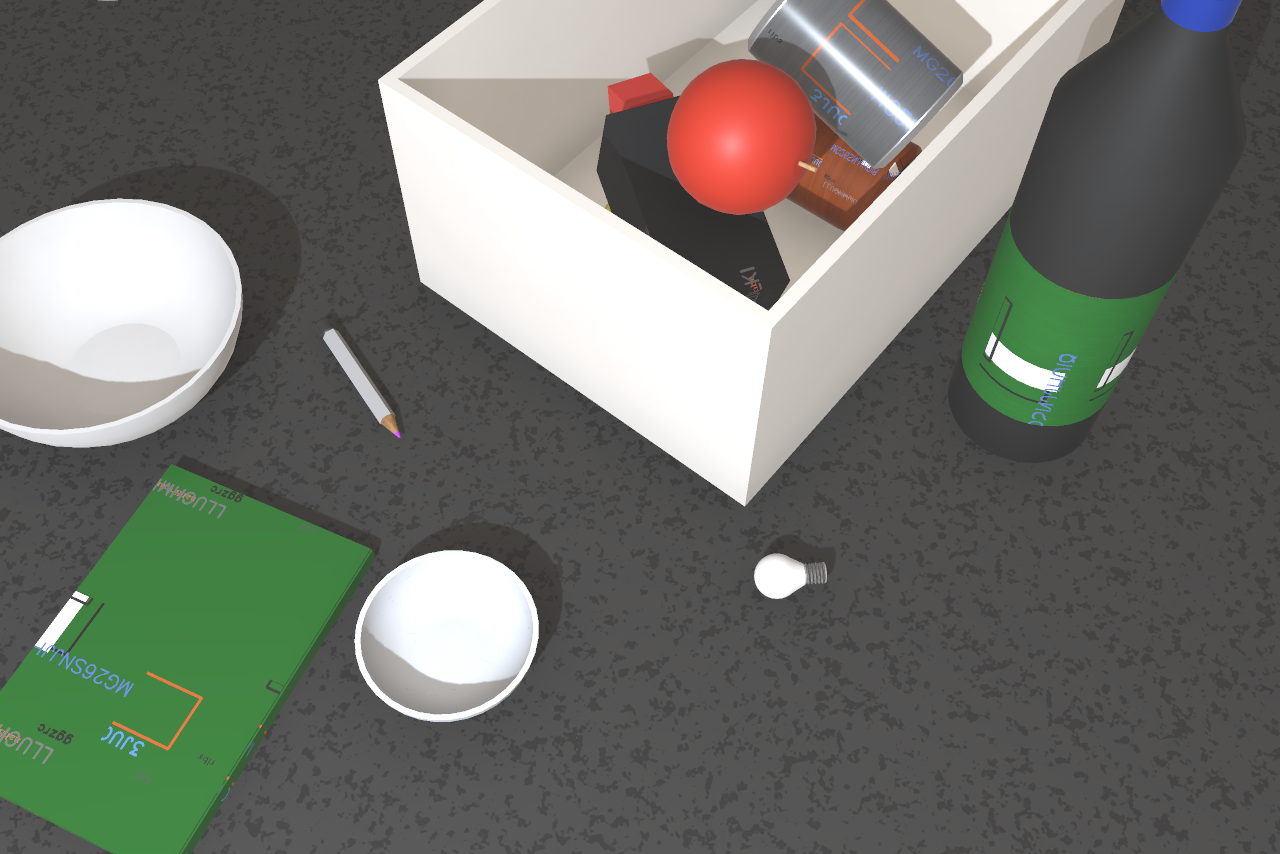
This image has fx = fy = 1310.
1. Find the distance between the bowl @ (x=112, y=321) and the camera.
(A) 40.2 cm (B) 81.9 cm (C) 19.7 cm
(B) 81.9 cm
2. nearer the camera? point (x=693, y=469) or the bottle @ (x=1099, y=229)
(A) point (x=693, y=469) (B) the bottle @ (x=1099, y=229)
(B) the bottle @ (x=1099, y=229)
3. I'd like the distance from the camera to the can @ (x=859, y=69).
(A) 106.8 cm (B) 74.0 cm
(B) 74.0 cm
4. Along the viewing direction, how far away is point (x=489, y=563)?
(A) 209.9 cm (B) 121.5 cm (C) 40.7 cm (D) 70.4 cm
(D) 70.4 cm
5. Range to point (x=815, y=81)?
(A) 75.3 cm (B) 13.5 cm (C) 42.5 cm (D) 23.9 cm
(A) 75.3 cm
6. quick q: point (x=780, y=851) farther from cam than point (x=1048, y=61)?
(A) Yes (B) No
(B) No
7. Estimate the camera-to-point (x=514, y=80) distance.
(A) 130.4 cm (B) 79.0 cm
(B) 79.0 cm
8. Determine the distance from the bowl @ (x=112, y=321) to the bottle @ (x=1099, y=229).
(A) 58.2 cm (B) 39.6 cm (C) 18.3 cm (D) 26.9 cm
(A) 58.2 cm
